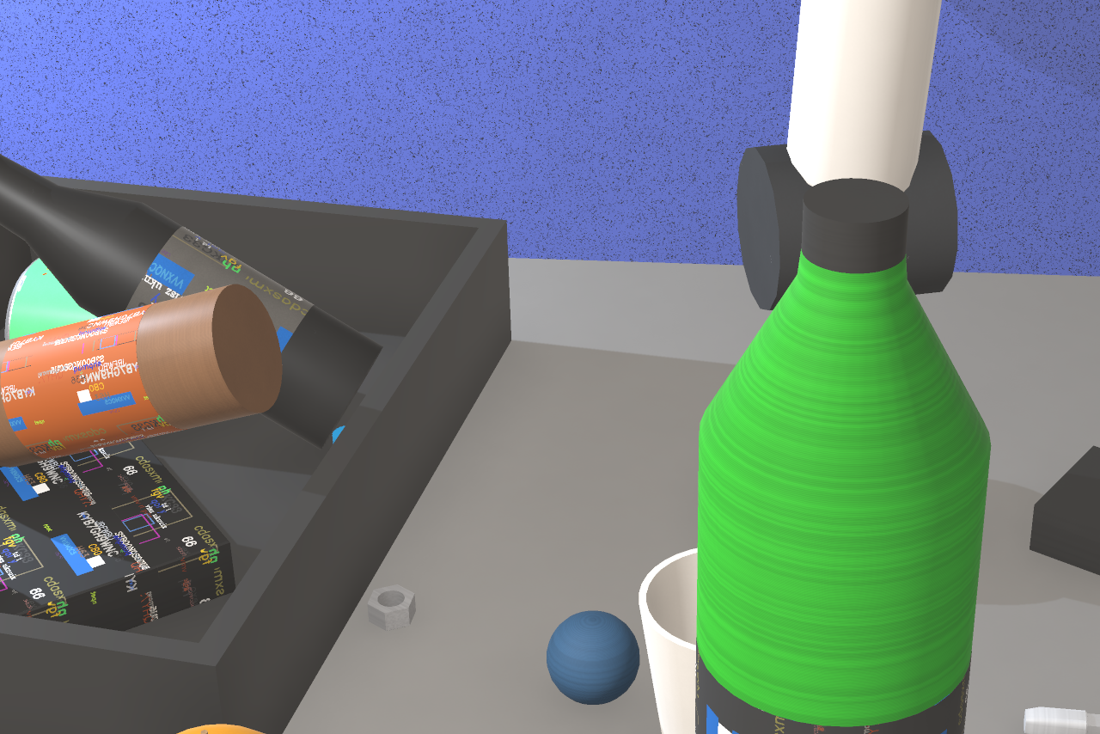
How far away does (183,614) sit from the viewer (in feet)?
3.090

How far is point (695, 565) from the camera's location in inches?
33.12

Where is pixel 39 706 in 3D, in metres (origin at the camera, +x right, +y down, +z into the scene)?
(-0.204, 0.136, 0.828)

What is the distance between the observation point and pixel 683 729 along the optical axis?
0.816 m

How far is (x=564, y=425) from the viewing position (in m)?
1.082

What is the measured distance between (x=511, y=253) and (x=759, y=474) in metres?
1.019

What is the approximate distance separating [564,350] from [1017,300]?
0.871 feet

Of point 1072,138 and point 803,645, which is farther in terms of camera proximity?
point 1072,138

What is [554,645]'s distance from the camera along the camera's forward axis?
870mm

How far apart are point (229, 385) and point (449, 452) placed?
0.172m

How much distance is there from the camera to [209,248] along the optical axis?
1010mm

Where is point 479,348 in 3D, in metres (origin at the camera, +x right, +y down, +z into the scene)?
(-0.038, -0.010, 1.100)

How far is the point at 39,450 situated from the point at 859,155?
1.320ft

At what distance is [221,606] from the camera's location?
0.946m

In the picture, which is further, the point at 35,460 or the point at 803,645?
the point at 35,460

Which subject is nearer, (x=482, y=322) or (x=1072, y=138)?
(x=482, y=322)

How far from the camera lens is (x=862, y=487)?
1.936 ft

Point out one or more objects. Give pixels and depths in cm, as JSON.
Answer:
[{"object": "bottle", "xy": [840, 499], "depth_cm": 59.1}, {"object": "ball", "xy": [593, 657], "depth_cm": 85.9}]
